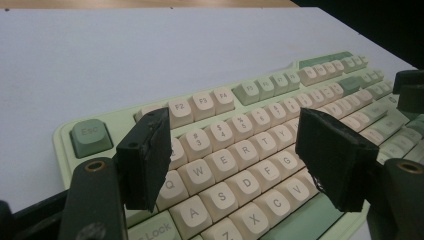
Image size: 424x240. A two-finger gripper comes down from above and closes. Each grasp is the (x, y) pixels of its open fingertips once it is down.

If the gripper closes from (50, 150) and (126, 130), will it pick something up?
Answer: Yes

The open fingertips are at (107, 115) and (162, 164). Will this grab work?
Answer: No

